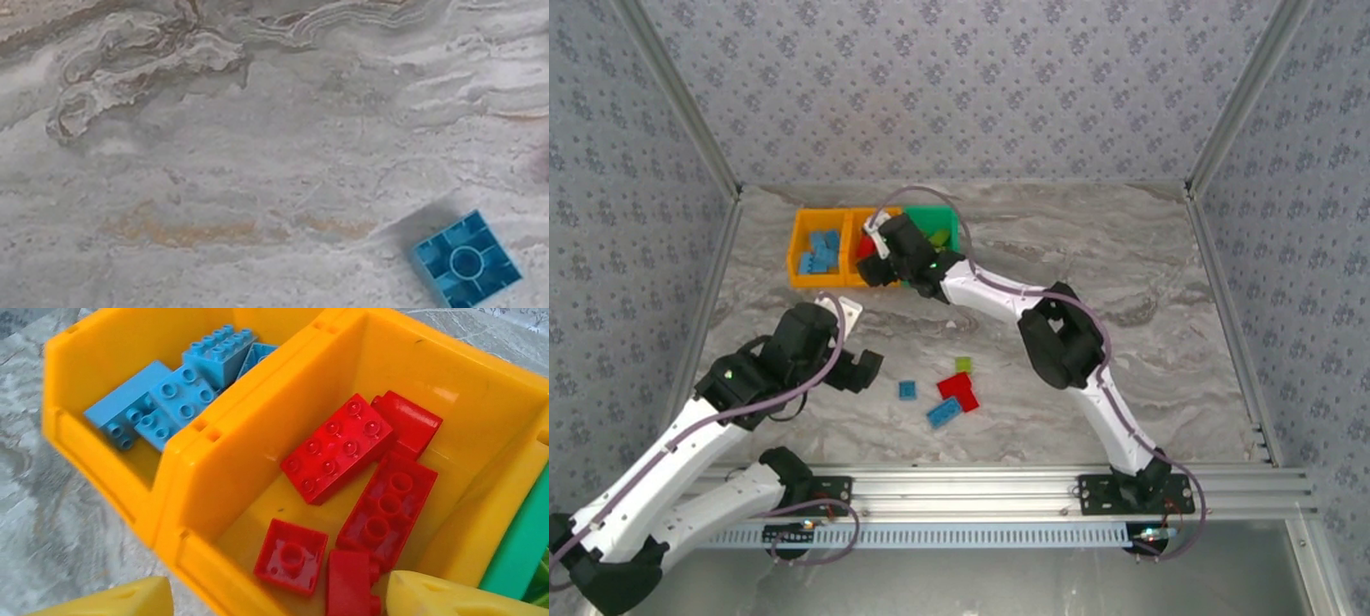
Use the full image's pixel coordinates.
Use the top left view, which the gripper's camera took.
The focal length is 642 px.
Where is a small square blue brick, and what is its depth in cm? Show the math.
Position in the image: (466, 263)
Endpoints: (442, 229), (486, 298)
Size in pixels = √((486 − 442)² + (298 − 229)²) = 82 px
True size ≈ 3.1 cm
Distance = focal length × true size ÷ size in pixels = 642 × 3.1 ÷ 82 = 24.3 cm
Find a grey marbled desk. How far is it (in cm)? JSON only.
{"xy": [173, 96], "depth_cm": 31.6}
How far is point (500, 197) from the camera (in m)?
0.283
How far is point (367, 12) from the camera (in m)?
0.316
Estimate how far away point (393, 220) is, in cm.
28.6
